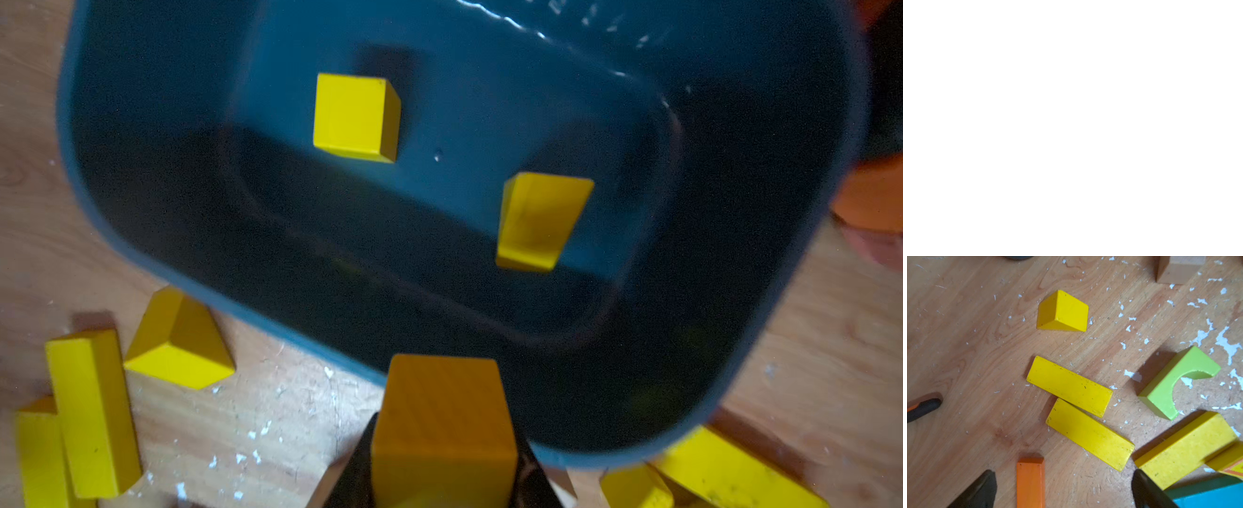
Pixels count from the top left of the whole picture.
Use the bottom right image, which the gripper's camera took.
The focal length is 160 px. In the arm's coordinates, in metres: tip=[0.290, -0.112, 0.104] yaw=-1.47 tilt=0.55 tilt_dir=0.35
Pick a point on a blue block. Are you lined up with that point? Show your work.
Blue block: at (1213, 502)
Going straight down, the gripper lands at: (1073, 441)
Error right in the image: about 0.129 m
Error up in the image: about -0.047 m
Image right, in the arm's axes = (cos(yaw), sin(yaw)) = (cos(-1.47), sin(-1.47)) = (0.101, -0.995)
Image up, in the arm's axes = (-sin(yaw), cos(yaw)) = (0.995, 0.101)
Move = error right * image right + error up * image up = 0.129 * (0.101, -0.995) + (-0.047) * (0.995, 0.101) = (-0.034, -0.133) m
Goal = tip + move = (0.290, -0.112) + (-0.034, -0.133) = (0.256, -0.245) m
Length of the move = sqrt((-0.034)^2 + (-0.133)^2) = 0.137 m
Lined up (within 0.02 m)? 0.137 >= 0.02, so no
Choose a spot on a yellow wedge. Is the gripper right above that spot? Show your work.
Yellow wedge: at (1062, 310)
Going straight down, the gripper lands at: (1073, 441)
Error right in the image: about -0.008 m
Error up in the image: about 0.125 m
Image right, in the arm's axes = (cos(yaw), sin(yaw)) = (cos(-1.47), sin(-1.47)) = (0.101, -0.995)
Image up, in the arm's axes = (-sin(yaw), cos(yaw)) = (0.995, 0.101)
Move = error right * image right + error up * image up = -0.008 * (0.101, -0.995) + 0.125 * (0.995, 0.101) = (0.124, 0.021) m
Goal = tip + move = (0.290, -0.112) + (0.124, 0.021) = (0.414, -0.091) m
Length of the move = sqrt(0.124^2 + 0.021^2) = 0.126 m
Lined up (within 0.02 m)? 0.126 >= 0.02, so no
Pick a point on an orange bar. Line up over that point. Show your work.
Orange bar: at (1030, 496)
Going straight down, the gripper lands at: (1073, 441)
Error right in the image: about -0.047 m
Error up in the image: about -0.056 m
Image right, in the arm's axes = (cos(yaw), sin(yaw)) = (cos(-1.47), sin(-1.47)) = (0.101, -0.995)
Image up, in the arm's axes = (-sin(yaw), cos(yaw)) = (0.995, 0.101)
Move = error right * image right + error up * image up = -0.047 * (0.101, -0.995) + (-0.056) * (0.995, 0.101) = (-0.060, 0.041) m
Goal = tip + move = (0.290, -0.112) + (-0.060, 0.041) = (0.230, -0.071) m
Length of the move = sqrt((-0.060)^2 + 0.041^2) = 0.073 m
Lined up already (within 0.02 m)? 0.073 >= 0.02, so no
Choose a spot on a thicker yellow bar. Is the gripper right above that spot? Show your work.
Thicker yellow bar: at (1185, 448)
Going straight down, the gripper lands at: (1073, 441)
Error right in the image: about 0.106 m
Error up in the image: about -0.002 m
Image right, in the arm's axes = (cos(yaw), sin(yaw)) = (cos(-1.47), sin(-1.47)) = (0.101, -0.995)
Image up, in the arm's axes = (-sin(yaw), cos(yaw)) = (0.995, 0.101)
Move = error right * image right + error up * image up = 0.106 * (0.101, -0.995) + (-0.002) * (0.995, 0.101) = (0.009, -0.106) m
Goal = tip + move = (0.290, -0.112) + (0.009, -0.106) = (0.299, -0.218) m
Length of the move = sqrt(0.009^2 + (-0.106)^2) = 0.106 m
Lined up (within 0.02 m)? 0.106 >= 0.02, so no
